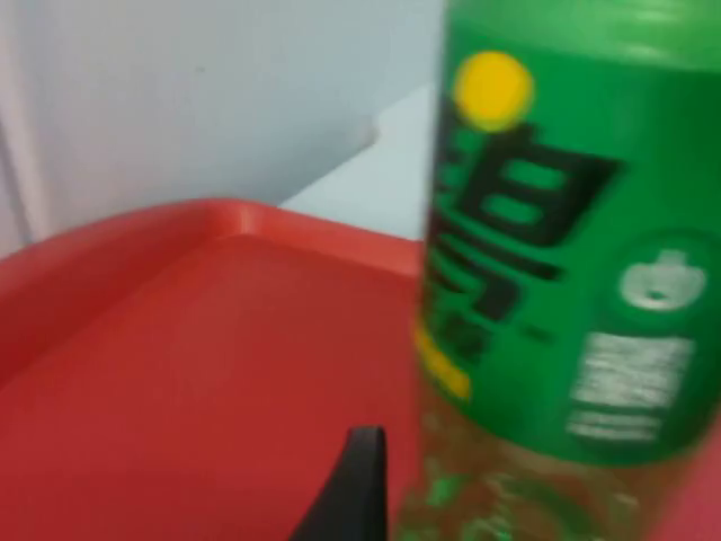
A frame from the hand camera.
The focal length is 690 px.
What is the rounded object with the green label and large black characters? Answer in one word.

Bottle

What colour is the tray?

The tray is red.

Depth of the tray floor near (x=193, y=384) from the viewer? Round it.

approx. 27 centimetres

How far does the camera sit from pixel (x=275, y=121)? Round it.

approx. 42 centimetres

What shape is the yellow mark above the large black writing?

A round dot

